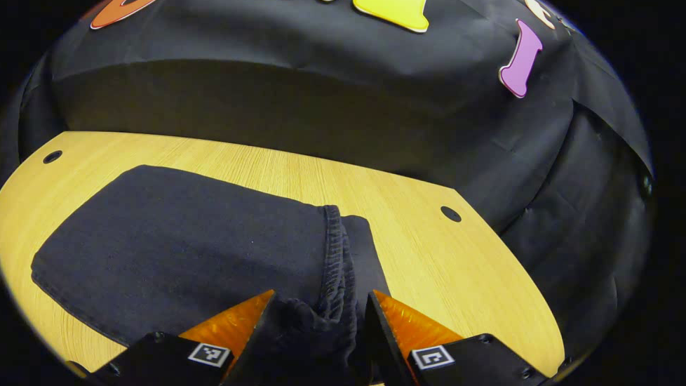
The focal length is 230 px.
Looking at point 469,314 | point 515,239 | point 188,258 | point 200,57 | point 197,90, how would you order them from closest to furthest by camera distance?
point 188,258, point 469,314, point 200,57, point 197,90, point 515,239

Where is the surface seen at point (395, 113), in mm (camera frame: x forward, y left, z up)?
(390, -99, 170)

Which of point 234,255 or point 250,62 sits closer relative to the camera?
point 234,255

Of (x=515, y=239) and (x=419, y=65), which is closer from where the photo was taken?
(x=419, y=65)

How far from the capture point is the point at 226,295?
13.4 centimetres

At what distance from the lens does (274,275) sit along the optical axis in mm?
166

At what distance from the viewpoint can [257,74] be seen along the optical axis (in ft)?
0.988

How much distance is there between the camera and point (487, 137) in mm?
448

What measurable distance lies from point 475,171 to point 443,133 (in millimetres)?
175

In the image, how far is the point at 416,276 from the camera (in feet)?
0.834

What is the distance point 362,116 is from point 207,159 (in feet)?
0.953

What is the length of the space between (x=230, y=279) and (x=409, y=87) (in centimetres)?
41.0

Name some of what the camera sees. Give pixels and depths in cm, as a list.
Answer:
- wooden counter (444, 266): 28.6 cm
- jeans (185, 252): 14.9 cm

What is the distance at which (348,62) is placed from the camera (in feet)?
1.001

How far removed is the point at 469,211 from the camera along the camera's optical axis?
1.574 feet

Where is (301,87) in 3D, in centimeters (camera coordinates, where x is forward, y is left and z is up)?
(33.3, 6.5, 20.1)

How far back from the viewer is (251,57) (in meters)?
0.279

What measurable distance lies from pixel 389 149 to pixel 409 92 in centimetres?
14.4
